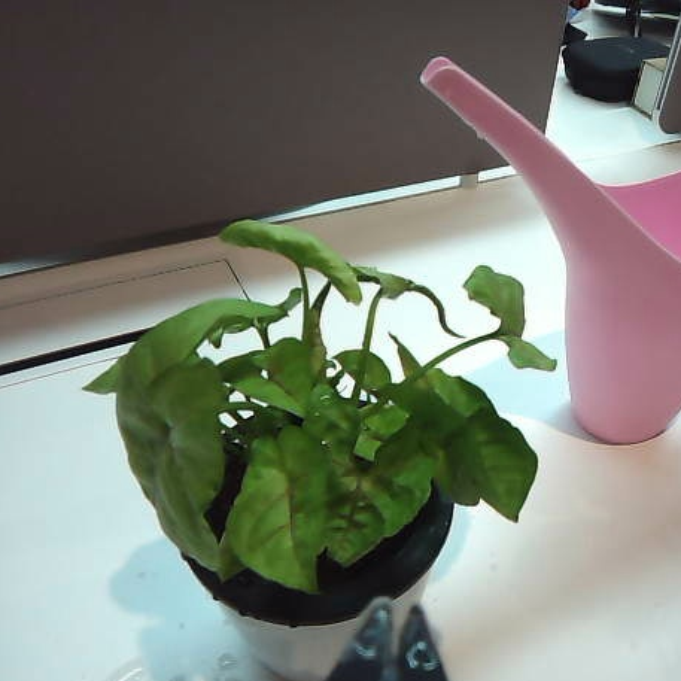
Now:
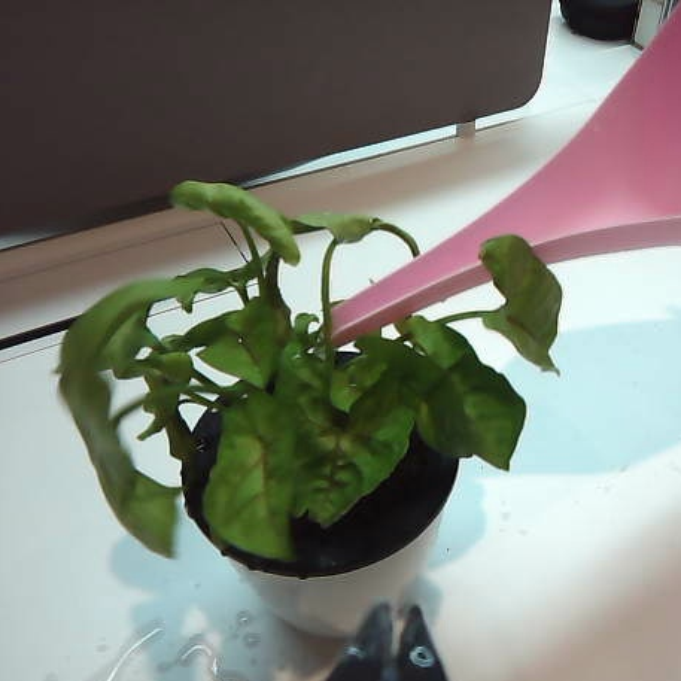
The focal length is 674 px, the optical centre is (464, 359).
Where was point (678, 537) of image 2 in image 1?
[669, 590]
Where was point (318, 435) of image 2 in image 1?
[341, 475]
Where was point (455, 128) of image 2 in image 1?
[458, 179]
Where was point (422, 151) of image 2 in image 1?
[427, 199]
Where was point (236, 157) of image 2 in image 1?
[250, 196]
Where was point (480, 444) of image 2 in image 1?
[491, 494]
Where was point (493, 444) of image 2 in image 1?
[504, 495]
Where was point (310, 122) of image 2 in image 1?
[325, 167]
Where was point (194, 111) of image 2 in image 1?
[214, 150]
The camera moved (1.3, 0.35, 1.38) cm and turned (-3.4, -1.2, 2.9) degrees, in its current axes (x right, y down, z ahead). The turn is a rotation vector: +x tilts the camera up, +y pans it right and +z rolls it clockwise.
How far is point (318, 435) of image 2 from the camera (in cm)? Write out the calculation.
In image 1: (341, 475)
Lens distortion: small
With the camera's turn undone = (341, 475) rotated by (3.4, 1.2, -2.9) degrees = (361, 439)
Disparity in x = 361 - 318 = 43 px
Pixels from centre = 361 - 464 = -103 px
Depth = (focal length × move right - pixels from centre × move ahead) / disparity = (674 × 1.3 - (-103) × 1.38) / 43 = (876.2 - (-142.14)) / 43 = 1018.34 / 43 = 23.7 cm
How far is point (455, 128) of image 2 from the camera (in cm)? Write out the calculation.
In image 1: (458, 179)
Lens distortion: small
With the camera's turn undone = (458, 179) rotated by (3.4, 1.2, -2.9) degrees = (462, 136)
Disparity in y = 136 - 128 = 8 px, too small to triangulate
Depth ≈ 82.8 cm
